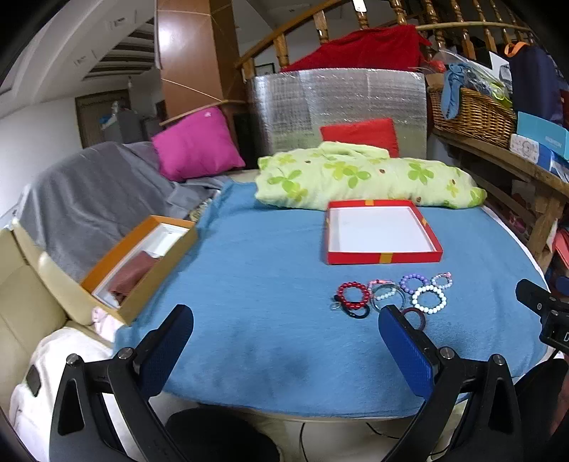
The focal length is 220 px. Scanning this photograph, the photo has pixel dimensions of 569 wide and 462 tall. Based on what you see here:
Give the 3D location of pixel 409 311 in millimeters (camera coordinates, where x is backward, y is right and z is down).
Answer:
(-318, 215, 115)

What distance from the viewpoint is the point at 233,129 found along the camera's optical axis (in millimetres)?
1011

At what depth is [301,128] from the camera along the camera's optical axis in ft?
3.676

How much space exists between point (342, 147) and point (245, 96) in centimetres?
66.8

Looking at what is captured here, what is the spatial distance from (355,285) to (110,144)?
1.061 m

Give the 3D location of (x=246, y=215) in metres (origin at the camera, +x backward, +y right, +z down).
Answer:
(-0.727, -0.126, -0.097)

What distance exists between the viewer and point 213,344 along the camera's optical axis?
1.090 ft

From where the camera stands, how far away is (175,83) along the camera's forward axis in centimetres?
85.6

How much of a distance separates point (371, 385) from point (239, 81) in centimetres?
145.2

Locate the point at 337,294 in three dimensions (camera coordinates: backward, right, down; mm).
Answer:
(-381, 96, 92)

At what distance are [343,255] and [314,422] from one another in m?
0.316

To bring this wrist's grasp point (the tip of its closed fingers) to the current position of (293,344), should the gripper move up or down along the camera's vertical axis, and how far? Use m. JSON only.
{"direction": "down", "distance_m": 0.123}

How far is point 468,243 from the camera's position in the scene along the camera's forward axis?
423mm

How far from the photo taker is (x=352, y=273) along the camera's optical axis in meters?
0.420

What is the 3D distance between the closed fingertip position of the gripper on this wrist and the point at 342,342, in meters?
0.230

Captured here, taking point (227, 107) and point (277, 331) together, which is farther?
point (227, 107)

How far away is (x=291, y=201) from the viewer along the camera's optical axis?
674 millimetres

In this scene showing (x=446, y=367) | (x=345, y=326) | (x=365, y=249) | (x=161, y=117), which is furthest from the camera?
(x=161, y=117)

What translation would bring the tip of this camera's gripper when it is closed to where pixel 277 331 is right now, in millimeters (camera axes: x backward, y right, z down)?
(-212, -10, 110)

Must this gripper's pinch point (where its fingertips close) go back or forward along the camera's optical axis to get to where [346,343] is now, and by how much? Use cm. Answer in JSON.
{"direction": "forward", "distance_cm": 17.3}

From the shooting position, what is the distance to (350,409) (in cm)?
21.8

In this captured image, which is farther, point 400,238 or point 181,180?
point 181,180

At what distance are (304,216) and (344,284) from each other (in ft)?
1.016

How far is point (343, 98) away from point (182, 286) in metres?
1.160

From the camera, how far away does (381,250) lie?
0.457 m

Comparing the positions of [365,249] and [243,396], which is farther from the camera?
[365,249]

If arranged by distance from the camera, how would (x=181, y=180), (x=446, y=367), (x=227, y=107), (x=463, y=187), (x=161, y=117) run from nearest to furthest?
(x=446, y=367) → (x=463, y=187) → (x=181, y=180) → (x=227, y=107) → (x=161, y=117)
